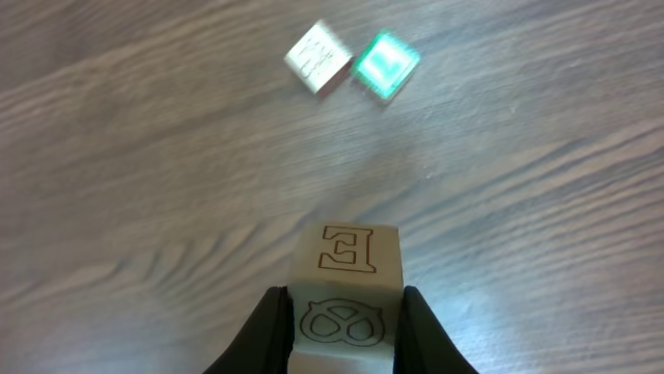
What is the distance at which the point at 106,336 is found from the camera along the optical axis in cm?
30.0

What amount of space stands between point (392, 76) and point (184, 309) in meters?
0.247

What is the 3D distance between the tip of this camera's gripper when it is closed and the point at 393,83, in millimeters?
148

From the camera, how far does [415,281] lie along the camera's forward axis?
0.813ft

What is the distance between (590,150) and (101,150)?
361mm

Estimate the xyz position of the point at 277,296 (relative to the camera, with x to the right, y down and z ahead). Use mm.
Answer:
(-14, 28, 85)

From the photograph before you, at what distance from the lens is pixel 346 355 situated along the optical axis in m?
0.095

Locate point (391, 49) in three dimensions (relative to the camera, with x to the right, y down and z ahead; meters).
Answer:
(0.034, -0.082, 0.198)

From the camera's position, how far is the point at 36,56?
0.269 m

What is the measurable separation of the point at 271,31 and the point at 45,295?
30.9 centimetres

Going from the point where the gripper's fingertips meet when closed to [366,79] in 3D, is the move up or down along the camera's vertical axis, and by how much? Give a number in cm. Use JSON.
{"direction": "up", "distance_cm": 9.9}

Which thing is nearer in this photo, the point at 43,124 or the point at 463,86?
the point at 463,86

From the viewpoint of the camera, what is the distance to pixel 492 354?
0.247 meters

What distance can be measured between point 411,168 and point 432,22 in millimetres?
97

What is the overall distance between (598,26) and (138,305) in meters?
0.397

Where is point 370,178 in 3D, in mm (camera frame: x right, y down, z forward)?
(27, -7, 242)

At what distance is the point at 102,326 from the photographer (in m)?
0.299

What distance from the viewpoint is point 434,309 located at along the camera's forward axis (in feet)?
0.816

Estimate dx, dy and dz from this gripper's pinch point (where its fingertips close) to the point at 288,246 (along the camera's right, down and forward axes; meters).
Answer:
(-0.033, 0.012, 0.164)

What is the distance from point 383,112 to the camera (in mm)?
234

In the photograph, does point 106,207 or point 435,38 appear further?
point 106,207

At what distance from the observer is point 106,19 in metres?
0.255

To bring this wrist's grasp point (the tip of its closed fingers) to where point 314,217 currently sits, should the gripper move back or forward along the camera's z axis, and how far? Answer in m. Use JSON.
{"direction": "forward", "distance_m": 0.157}

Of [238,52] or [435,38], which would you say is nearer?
[435,38]

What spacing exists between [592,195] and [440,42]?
143 mm
